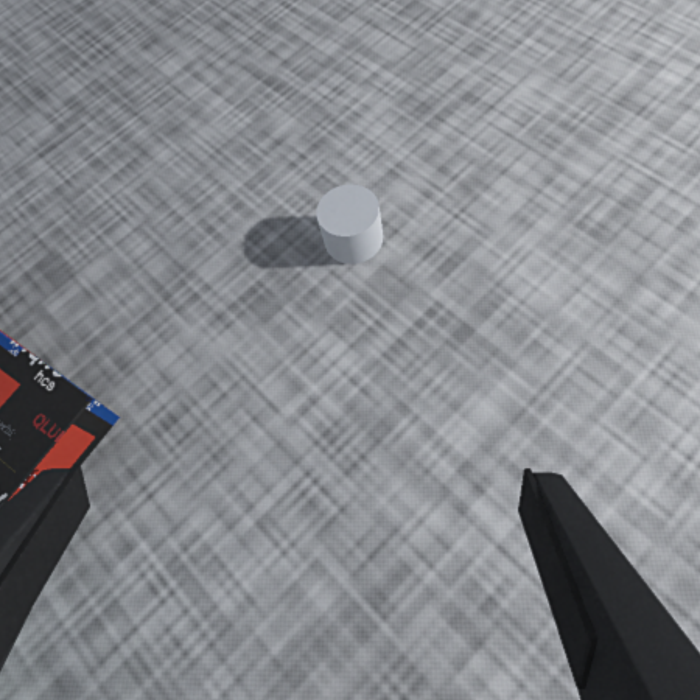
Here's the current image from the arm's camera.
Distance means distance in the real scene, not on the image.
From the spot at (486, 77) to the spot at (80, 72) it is 10 inches.
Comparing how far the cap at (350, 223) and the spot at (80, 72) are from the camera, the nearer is the cap at (350, 223).
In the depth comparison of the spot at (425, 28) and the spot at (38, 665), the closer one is the spot at (38, 665).
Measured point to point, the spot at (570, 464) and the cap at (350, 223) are 6 inches apart.
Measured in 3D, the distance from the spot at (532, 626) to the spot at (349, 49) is 13 inches.
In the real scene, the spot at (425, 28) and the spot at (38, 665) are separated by 15 inches, point to point.
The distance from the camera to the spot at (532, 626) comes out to 9 inches.
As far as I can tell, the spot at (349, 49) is 14 inches from the camera.
